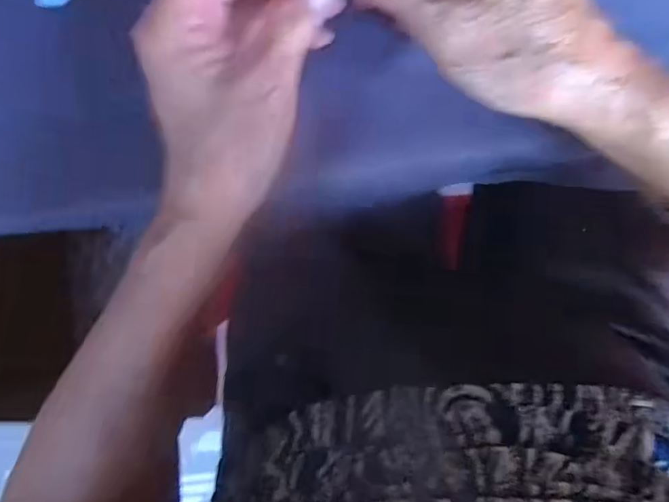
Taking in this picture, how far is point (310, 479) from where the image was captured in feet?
0.92

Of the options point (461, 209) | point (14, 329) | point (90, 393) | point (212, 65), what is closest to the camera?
point (212, 65)

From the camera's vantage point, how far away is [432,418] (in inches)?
10.62

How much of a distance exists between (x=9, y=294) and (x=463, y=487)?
2.159ft

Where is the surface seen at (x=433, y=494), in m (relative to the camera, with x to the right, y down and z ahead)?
(0.042, 0.103, 0.238)

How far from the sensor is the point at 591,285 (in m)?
0.41

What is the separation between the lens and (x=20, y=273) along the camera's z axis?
0.70 m

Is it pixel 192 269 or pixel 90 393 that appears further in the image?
pixel 90 393

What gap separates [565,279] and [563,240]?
3.0cm

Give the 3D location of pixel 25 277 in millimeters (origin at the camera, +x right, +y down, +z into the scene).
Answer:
(-400, 32, 712)

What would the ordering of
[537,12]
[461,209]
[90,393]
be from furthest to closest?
[461,209], [90,393], [537,12]

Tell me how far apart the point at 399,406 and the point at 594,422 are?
9.3 cm

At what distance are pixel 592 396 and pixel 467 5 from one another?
19.9cm

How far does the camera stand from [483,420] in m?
0.26

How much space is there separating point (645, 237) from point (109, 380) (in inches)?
14.04

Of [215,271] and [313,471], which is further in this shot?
[313,471]

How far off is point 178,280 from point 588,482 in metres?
0.20

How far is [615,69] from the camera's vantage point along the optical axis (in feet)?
0.64

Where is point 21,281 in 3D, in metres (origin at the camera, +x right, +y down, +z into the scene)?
(-0.403, 0.037, 0.709)

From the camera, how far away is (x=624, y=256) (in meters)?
0.39

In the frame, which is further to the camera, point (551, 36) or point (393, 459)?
point (393, 459)

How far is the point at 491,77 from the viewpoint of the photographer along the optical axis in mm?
202

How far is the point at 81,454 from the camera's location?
27.8cm
